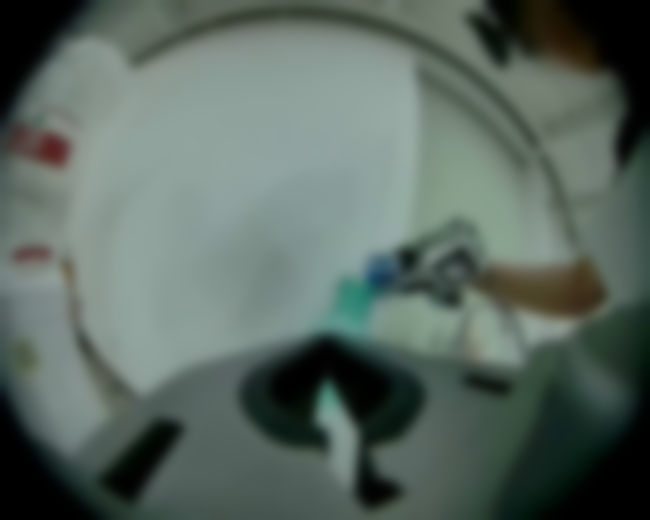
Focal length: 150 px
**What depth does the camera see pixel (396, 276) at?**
around 25.4 centimeters

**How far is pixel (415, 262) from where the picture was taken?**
around 24.5 centimeters

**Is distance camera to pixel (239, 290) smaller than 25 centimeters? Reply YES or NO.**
NO

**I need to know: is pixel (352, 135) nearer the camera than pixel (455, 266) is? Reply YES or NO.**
NO

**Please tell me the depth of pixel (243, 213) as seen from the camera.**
around 35.1 centimeters

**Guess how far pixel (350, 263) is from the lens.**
around 37.5 centimeters

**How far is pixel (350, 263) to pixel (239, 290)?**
around 29.0 centimeters

